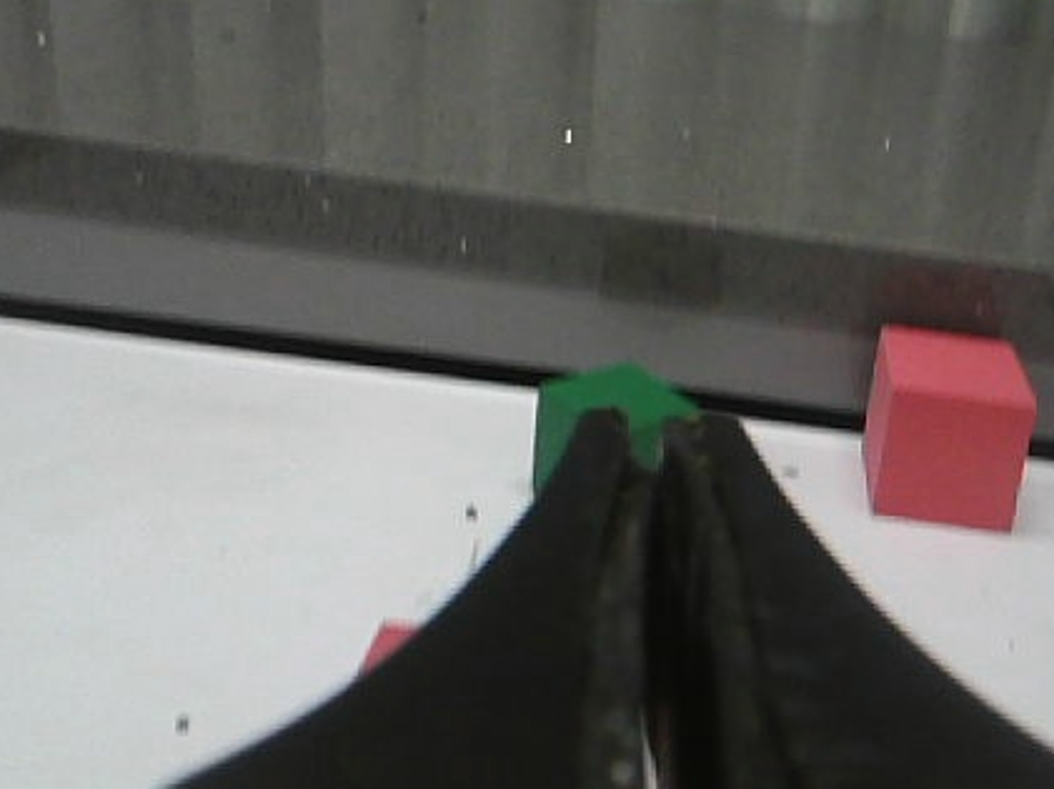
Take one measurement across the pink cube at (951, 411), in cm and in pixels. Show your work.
Real size: about 8.4 cm
Edges: (936, 522), (962, 336)
Apparent size = sqrt((962 - 936)^2 + (522 - 336)^2) = 188 px
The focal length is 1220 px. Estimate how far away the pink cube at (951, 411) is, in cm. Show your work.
Distance from the camera = focal length * real size / apparent size = 1220 * 8.4 / 188 = 54.5 cm
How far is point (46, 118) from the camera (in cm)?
61.0
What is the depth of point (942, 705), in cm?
7.2
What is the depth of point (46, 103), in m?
0.632
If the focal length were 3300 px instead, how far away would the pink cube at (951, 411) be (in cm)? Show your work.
Distance from the camera = focal length * real size / apparent size = 3300 * 8.4 / 188 = 147.4 cm
